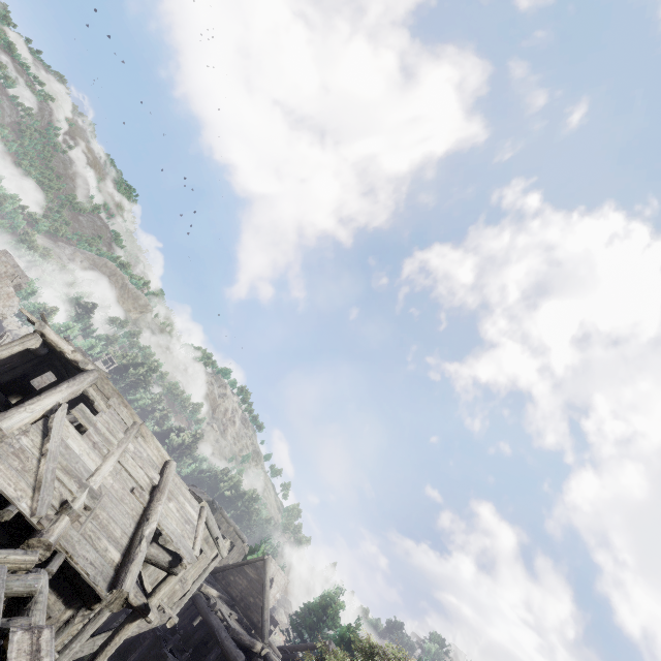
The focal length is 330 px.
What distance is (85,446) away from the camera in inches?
383

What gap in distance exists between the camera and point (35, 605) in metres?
4.11

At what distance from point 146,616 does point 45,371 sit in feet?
41.5

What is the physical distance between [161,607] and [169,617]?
511 millimetres

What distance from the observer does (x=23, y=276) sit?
195 feet

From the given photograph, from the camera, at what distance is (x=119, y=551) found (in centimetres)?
866

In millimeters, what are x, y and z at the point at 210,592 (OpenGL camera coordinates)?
(-7162, -15584, -19672)

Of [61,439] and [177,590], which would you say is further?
[177,590]

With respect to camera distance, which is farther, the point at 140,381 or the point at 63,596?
the point at 140,381

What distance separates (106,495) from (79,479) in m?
1.09

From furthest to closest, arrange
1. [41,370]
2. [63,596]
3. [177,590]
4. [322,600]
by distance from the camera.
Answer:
[322,600] → [41,370] → [177,590] → [63,596]

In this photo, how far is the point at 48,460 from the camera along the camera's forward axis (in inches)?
317

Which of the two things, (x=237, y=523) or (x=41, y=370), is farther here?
(x=237, y=523)

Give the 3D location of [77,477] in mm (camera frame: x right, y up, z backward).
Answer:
(-6644, -3872, -8695)

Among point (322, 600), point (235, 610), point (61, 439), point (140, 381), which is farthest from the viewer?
point (140, 381)

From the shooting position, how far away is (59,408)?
9305 millimetres

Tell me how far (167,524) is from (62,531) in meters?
4.41

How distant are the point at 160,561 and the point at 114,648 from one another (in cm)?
234

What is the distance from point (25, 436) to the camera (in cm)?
804

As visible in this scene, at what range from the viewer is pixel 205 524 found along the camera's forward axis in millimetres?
14117

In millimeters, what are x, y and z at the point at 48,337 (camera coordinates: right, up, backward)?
(-10116, -240, -11836)

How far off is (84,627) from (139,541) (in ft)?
18.3

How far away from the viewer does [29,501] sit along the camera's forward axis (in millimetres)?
7184
